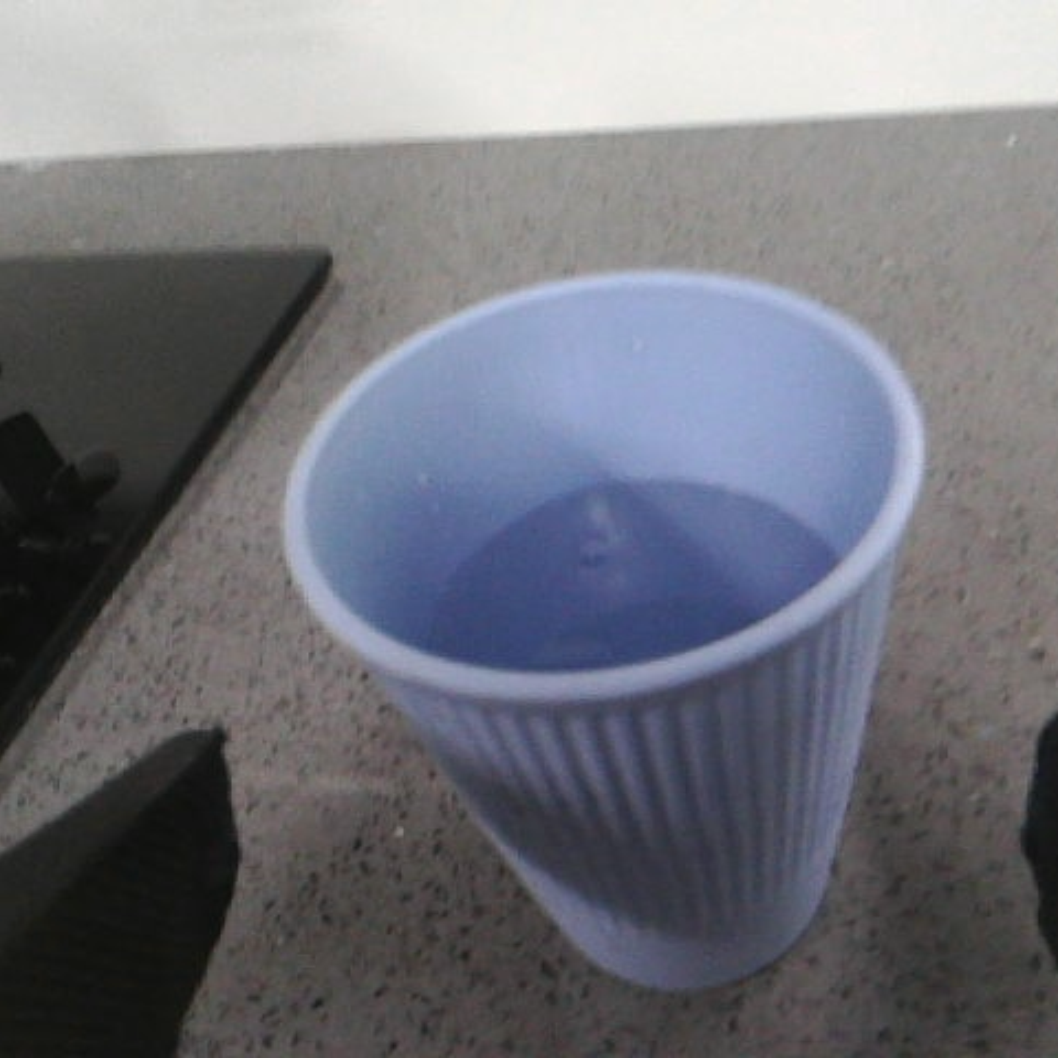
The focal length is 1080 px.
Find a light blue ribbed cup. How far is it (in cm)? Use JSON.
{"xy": [664, 794], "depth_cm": 13.4}
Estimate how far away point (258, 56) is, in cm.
47.8
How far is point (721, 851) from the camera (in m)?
0.15
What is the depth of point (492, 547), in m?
0.18
